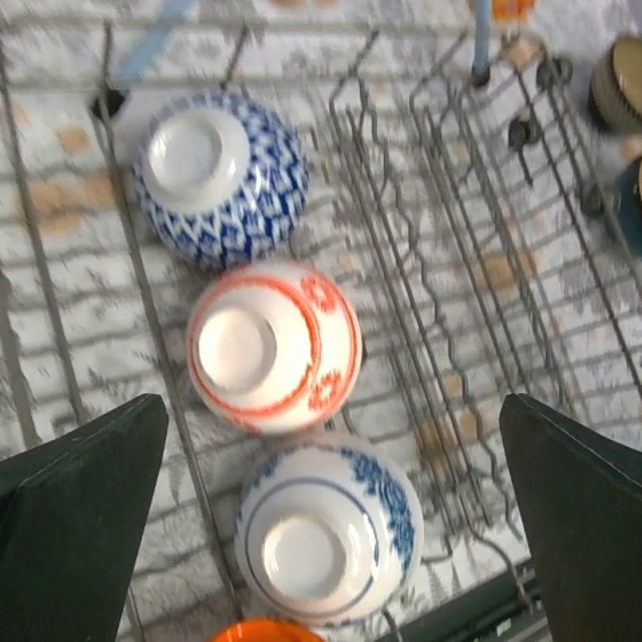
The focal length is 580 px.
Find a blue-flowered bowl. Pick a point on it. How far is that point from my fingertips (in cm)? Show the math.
Where the fingertips would meet: pixel (336, 400), depth ≈ 14.9 cm
Blue-flowered bowl: pixel (218, 163), depth ≈ 32.6 cm
Ahead = object depth - fingertip depth = 32.6 - 14.9 = 17.7 cm
Right of the fingertips ≈ -7.0 cm
Down from the fingertips ≈ -11.1 cm
Total distance = sqrt(ahead^2 + right^2 + down^2) = sqrt(17.7^2 + (-7.0)^2 + (-11.1)^2) = 22.0 cm
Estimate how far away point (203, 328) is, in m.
0.318
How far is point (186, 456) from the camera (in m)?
0.371
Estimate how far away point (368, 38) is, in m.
0.534
